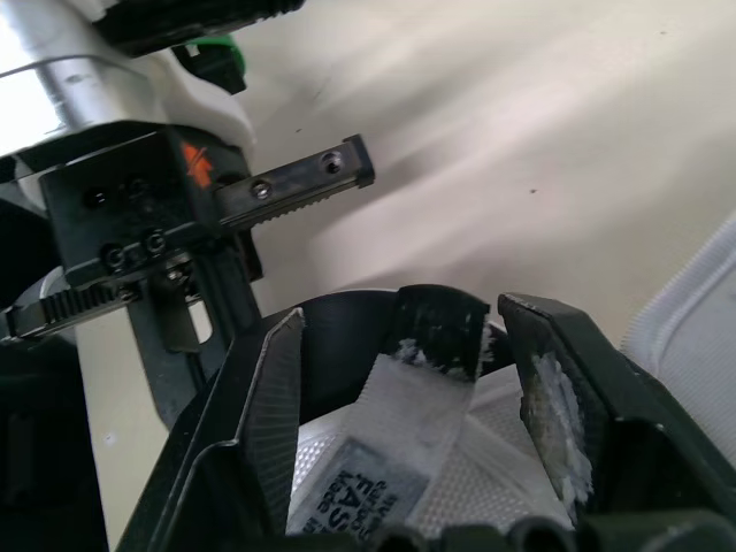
Q: Which of the spot at x=500, y=20 and the white strap at x=401, y=427 is at the greater distance from the camera?
A: The spot at x=500, y=20.
Q: how far is it the white strap at x=401, y=427 to the spot at x=308, y=129
A: ~0.133m.
Q: How do the spot at x=698, y=252 and the spot at x=91, y=421 compare, which is closer to the camera?
A: The spot at x=698, y=252.
Q: Depth-wise, the spot at x=175, y=347 or the spot at x=308, y=129: which comes first?
A: The spot at x=175, y=347.
